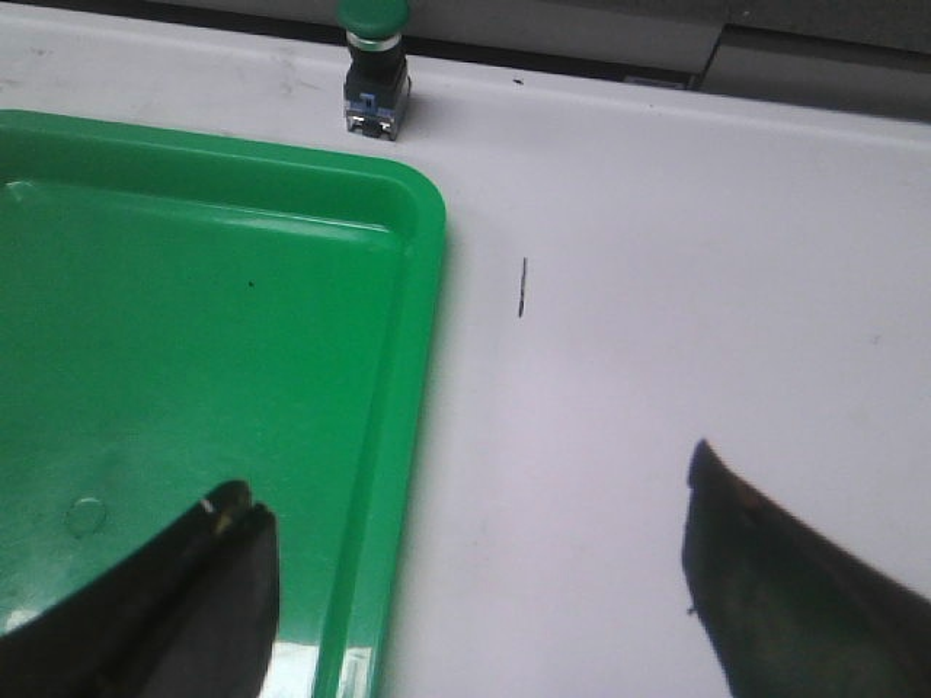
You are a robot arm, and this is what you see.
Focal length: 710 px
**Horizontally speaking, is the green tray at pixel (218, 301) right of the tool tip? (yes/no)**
No

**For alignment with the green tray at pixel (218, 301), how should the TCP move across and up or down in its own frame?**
Left: 12.5 cm; down: 4.0 cm

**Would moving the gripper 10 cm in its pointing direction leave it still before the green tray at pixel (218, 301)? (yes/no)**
Yes

